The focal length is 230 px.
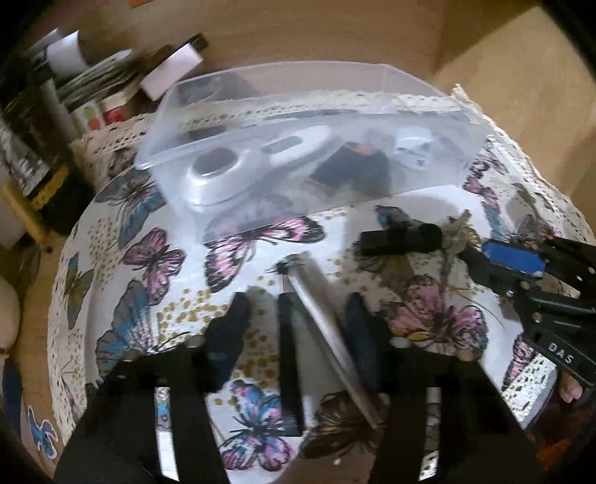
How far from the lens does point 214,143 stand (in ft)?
0.29

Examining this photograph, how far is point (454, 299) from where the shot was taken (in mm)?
123

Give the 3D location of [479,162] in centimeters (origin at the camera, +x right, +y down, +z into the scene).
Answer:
(24.1, -10.3, 22.0)

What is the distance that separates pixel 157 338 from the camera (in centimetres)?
10.5

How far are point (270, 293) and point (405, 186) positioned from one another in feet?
0.44

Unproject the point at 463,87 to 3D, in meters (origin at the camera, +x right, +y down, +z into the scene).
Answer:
(0.303, -0.282, 0.265)

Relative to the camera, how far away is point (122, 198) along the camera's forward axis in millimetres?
159

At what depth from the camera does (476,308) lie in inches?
4.63

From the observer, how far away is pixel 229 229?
140 mm

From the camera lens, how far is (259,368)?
4.00 inches

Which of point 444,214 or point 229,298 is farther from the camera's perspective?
point 444,214

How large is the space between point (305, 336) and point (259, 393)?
3.9 centimetres

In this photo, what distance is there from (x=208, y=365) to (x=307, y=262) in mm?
84

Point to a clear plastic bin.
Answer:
(164,123)

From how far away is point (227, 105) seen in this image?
0.709 feet

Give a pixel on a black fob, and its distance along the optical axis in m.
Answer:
[402,238], 0.137 m

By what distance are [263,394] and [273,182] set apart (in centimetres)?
11.1

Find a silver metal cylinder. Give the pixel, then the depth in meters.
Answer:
(317, 309), 0.111 meters

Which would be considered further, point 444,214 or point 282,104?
point 282,104

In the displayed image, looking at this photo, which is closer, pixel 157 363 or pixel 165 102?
pixel 157 363
